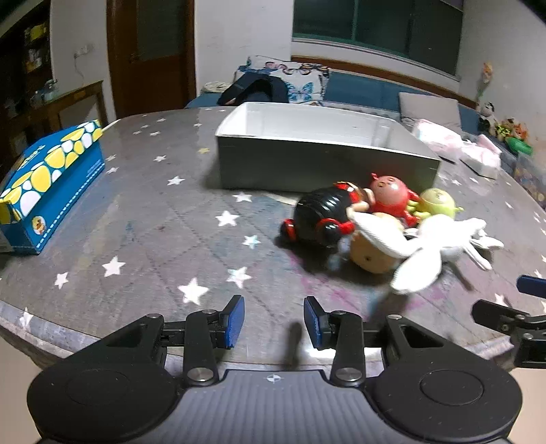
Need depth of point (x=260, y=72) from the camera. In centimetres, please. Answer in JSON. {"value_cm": 148}
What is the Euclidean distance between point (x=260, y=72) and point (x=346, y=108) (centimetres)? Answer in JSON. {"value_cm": 73}
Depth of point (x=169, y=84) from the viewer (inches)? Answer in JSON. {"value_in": 74}
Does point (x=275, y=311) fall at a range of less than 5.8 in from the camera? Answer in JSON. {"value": false}
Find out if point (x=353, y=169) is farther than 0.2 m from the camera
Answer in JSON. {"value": true}
